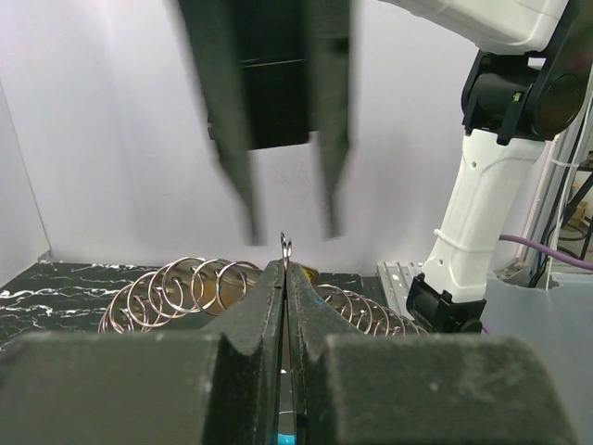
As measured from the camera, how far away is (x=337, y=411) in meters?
0.03

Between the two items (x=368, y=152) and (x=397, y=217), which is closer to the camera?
(x=368, y=152)

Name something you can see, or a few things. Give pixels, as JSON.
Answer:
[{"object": "thin steel keyring", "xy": [285, 243]}]

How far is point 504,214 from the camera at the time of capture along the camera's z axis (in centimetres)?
39.7

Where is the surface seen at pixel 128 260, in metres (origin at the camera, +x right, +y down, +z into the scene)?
(-0.358, 0.079, 0.802)

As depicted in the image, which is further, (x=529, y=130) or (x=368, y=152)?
(x=368, y=152)

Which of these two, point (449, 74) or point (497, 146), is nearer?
point (497, 146)

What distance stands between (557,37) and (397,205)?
16.94 inches

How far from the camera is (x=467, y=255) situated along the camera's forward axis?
1.351 ft

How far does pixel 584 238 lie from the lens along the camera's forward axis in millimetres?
2297

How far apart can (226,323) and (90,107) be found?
28.37 inches

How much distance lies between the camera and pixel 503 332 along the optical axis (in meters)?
0.59

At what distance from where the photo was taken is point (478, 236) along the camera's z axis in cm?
40.4

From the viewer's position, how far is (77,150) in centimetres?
70.6

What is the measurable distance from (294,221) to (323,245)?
83 mm

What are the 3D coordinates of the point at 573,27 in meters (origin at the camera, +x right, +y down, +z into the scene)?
(0.239, -0.167, 0.303)

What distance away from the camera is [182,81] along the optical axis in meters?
0.63

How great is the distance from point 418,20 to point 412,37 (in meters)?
0.03
